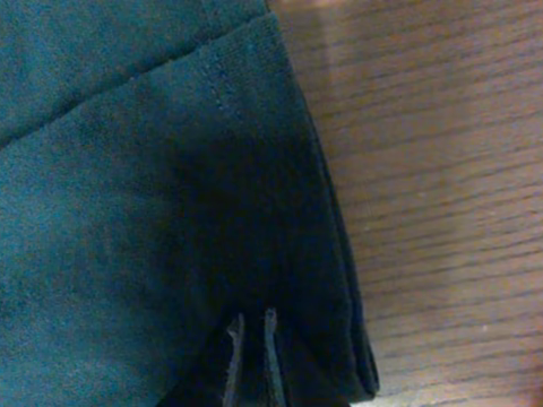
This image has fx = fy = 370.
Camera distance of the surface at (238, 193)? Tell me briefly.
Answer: Roughly 97 millimeters from the viewpoint.
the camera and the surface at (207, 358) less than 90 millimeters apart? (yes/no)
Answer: Yes.
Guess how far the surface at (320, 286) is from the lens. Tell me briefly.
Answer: About 97 millimeters.
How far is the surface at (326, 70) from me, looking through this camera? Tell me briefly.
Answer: It's roughly 92 millimeters from the lens.
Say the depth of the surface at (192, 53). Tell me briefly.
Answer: The depth is 93 millimeters.
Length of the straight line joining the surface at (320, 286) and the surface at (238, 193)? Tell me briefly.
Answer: 33 millimeters
